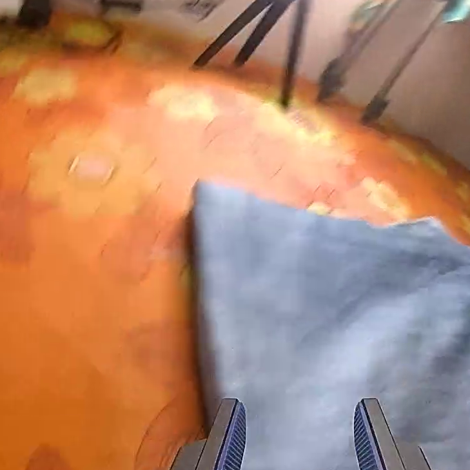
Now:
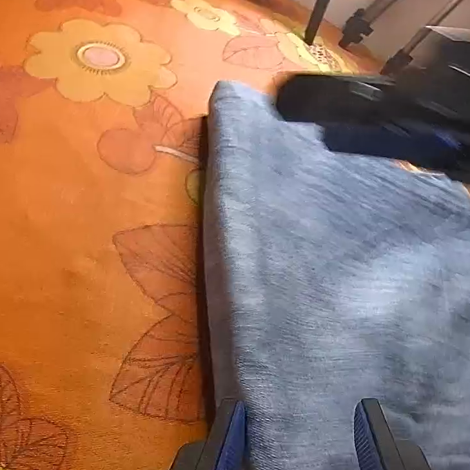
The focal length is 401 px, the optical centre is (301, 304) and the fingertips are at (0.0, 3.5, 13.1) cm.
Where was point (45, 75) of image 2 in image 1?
[46, 195]
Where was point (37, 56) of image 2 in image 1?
[36, 176]
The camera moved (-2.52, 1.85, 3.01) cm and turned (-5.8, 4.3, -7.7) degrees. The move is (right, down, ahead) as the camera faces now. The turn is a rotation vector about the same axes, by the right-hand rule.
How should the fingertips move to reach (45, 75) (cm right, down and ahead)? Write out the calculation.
Same point in image 1: (46, 195)
Lens distortion: too large to triangulate
Depth by eye ≈ 18.1 cm
Right of the camera ≈ -16.1 cm
Down from the camera ≈ -14.3 cm
Offset = (right, down, depth) − fingertips = (-16.1, -14.3, 18.1) − (0.0, 3.5, 13.1) = (-16.1, -17.8, 5.0) cm
Between the fingers? no
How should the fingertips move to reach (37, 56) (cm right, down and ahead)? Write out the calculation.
Same point in image 1: (36, 176)
Lens distortion: too large to triangulate
Depth by eye ≈ 18.1 cm
Right of the camera ≈ -17.4 cm
Down from the camera ≈ -16.3 cm
Offset = (right, down, depth) − fingertips = (-17.4, -16.3, 18.1) − (0.0, 3.5, 13.1) = (-17.4, -19.8, 5.0) cm
Between the fingers? no
